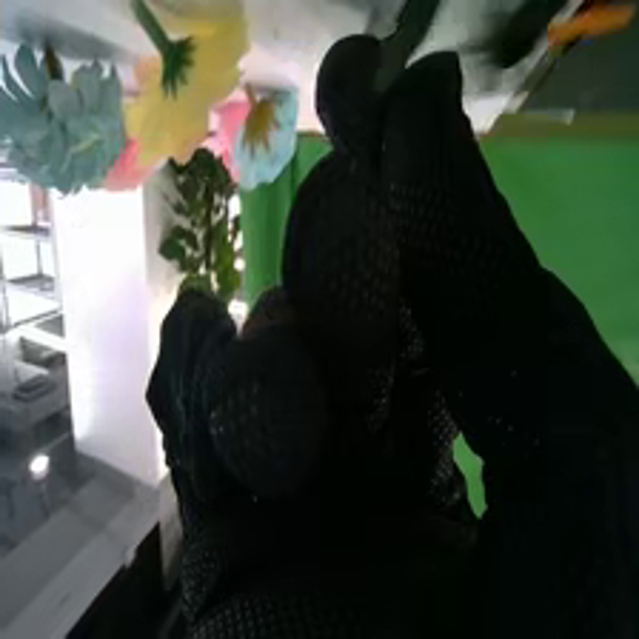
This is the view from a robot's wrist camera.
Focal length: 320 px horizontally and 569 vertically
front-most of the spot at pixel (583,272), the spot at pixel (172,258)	The spot at pixel (583,272)
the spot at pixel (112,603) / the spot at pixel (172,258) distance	5.8 feet
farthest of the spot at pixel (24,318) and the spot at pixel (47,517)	The spot at pixel (24,318)
